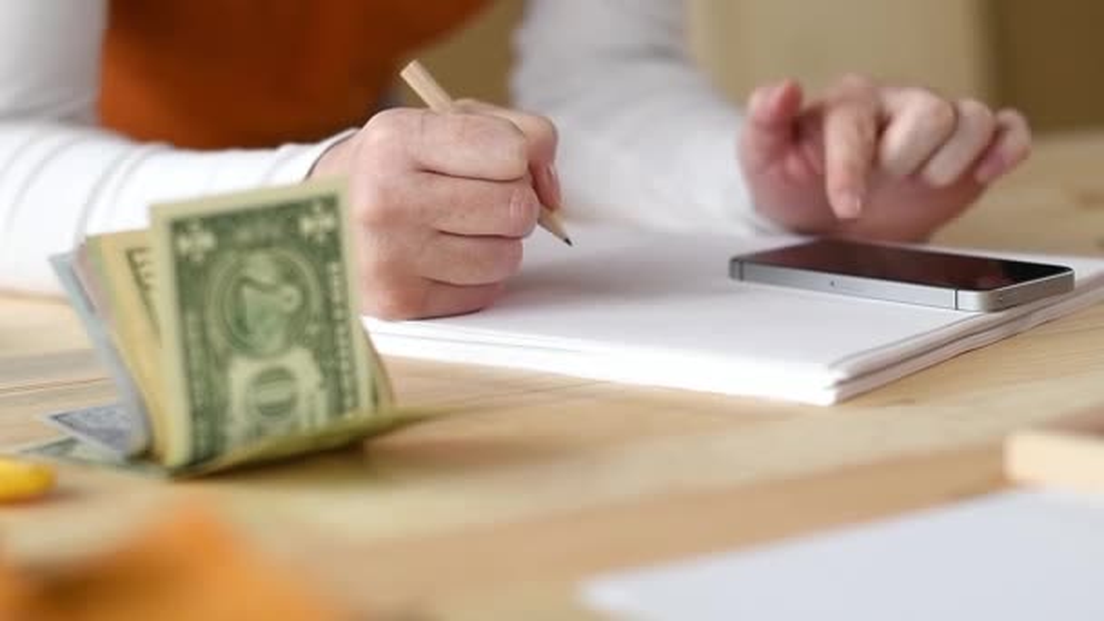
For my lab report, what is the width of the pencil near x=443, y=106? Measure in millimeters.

6 millimeters

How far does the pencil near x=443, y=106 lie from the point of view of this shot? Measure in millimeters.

The pencil near x=443, y=106 sits about 937 millimeters away.

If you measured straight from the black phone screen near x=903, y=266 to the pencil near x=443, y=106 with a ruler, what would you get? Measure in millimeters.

Somewhere around 171 millimeters.

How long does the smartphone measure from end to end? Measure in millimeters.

116 millimeters or so.

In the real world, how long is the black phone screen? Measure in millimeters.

Somewhere around 113 millimeters.

